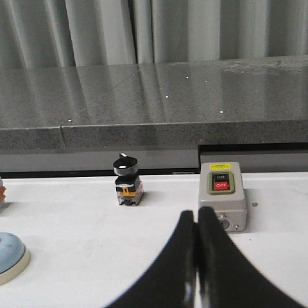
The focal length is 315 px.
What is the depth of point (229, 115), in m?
0.518
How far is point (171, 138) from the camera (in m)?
0.507
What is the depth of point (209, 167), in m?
0.450
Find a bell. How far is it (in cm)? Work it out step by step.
Position in the image: (4, 257)
Opposite edges: (10, 233), (10, 280)
Span in pixels = 280 − 233 = 47 px
Real span ≈ 5.0 cm
Depth = focal length × real span / span in pixels = 315 × 5.0 / 47 = 33.5 cm
